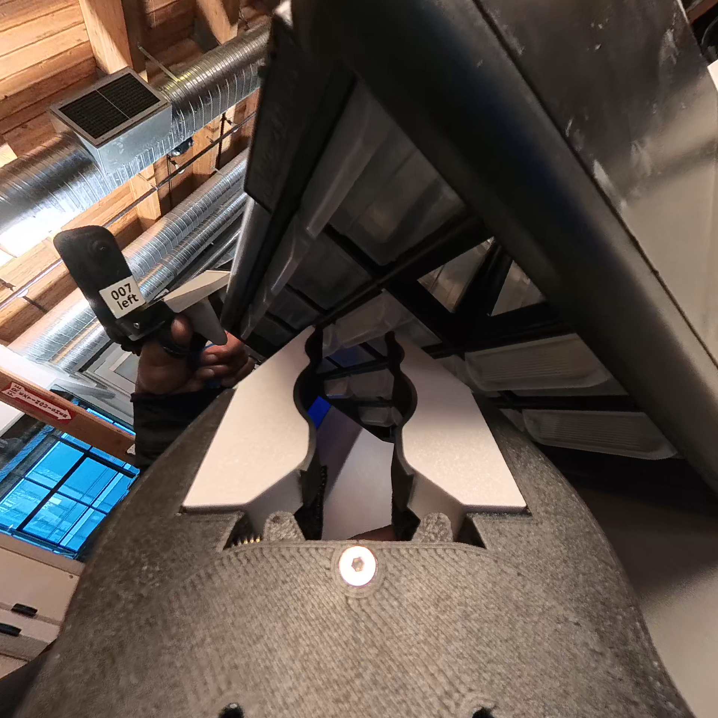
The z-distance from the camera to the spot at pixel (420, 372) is 0.10 m.
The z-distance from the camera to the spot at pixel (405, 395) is 0.10 m.
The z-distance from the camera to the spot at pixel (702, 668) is 0.10 m.
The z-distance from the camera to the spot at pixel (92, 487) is 4.99 m.
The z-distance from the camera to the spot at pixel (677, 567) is 0.12 m.
